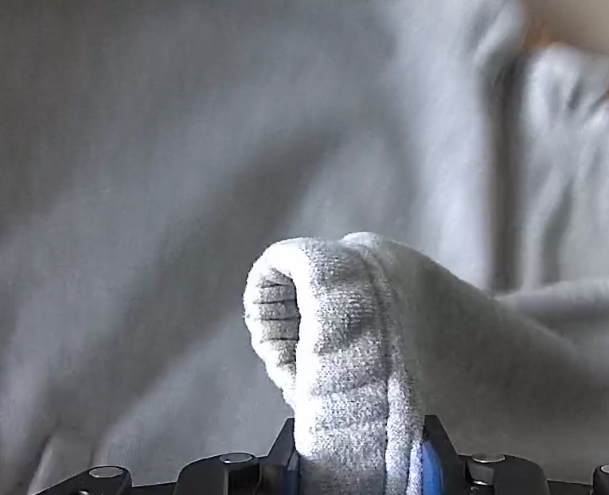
Operator: For the log: distance between the spot at 484,110 and the sleeve cuff at 327,325? Answer in a sentence.
Robot: Measured point to point, the spot at 484,110 and the sleeve cuff at 327,325 are 25.0 cm apart.
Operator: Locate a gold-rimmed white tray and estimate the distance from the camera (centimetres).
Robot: I can't find the gold-rimmed white tray in this picture.
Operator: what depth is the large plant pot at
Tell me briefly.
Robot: This photo doesn't show any large plant pot.
